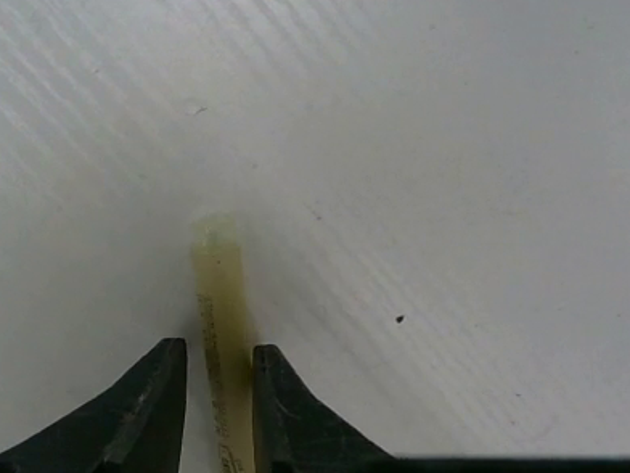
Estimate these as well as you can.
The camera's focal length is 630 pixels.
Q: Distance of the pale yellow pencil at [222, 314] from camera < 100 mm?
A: no
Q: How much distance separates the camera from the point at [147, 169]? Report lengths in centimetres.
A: 13.9 cm
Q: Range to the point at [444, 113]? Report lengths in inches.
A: 6.0 in
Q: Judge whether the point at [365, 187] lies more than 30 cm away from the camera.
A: no
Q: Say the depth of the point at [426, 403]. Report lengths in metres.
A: 0.170 m
